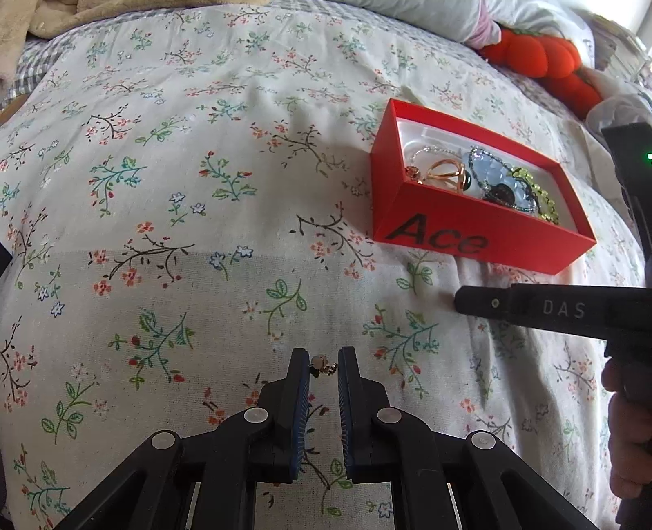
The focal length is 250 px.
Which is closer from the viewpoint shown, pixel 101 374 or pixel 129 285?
pixel 101 374

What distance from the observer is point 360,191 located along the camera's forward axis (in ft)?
0.687

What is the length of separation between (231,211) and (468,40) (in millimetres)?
783

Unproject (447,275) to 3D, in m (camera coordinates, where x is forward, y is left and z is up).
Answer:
(0.192, -0.083, -0.007)

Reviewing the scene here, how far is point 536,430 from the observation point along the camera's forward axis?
138 mm

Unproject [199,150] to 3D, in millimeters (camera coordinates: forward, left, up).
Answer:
(192, 92, 83)

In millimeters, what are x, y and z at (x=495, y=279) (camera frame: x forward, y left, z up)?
(199, -128, -10)

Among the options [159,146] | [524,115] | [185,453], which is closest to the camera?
[185,453]

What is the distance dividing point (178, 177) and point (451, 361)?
0.687ft

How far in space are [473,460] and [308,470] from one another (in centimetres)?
8.3

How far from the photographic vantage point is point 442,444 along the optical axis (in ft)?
0.226

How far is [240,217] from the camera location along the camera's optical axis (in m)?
0.172

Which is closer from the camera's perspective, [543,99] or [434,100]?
[434,100]

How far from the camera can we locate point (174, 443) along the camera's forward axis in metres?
0.060

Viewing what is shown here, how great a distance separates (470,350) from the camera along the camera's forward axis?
16.6 cm

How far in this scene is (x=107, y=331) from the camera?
0.118 m

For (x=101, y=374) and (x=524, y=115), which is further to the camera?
(x=524, y=115)

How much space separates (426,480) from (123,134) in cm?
27.7

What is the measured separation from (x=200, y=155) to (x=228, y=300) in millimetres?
115

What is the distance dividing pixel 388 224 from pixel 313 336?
8.3 centimetres

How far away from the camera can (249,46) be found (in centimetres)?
31.3

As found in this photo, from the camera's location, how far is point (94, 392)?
0.329 ft

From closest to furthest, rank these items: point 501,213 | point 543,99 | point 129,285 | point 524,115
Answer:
point 129,285 → point 501,213 → point 524,115 → point 543,99
